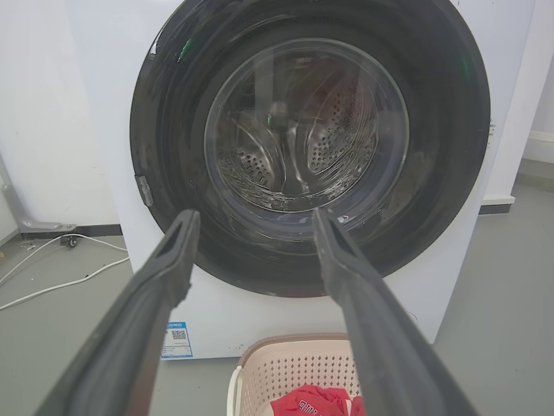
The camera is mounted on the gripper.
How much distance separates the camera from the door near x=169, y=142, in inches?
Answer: I'd say 15.5 in.
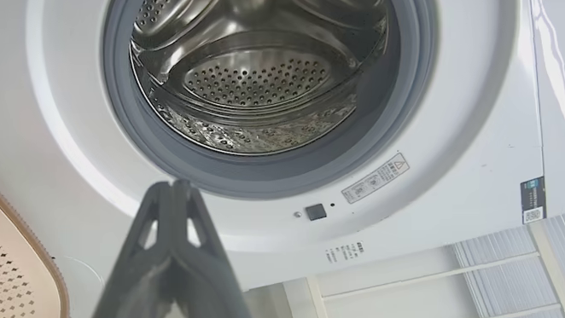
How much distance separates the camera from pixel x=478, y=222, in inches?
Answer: I'd say 22.6 in.
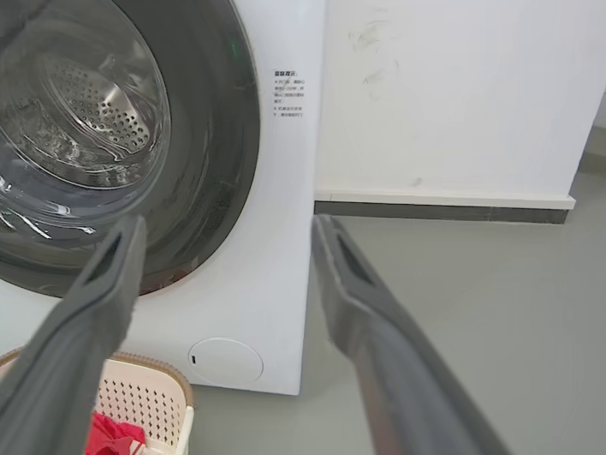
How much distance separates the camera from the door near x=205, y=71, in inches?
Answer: I'd say 14.6 in.
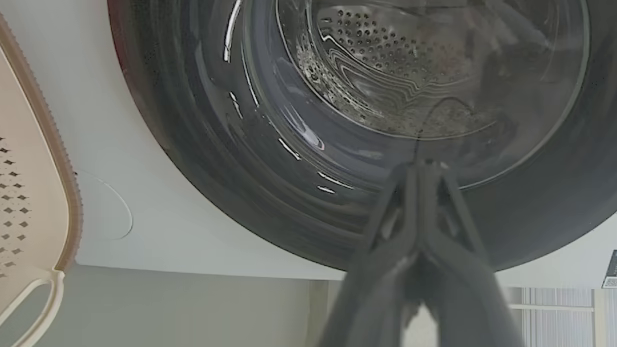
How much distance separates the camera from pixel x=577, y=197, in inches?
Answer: I'd say 17.0 in.
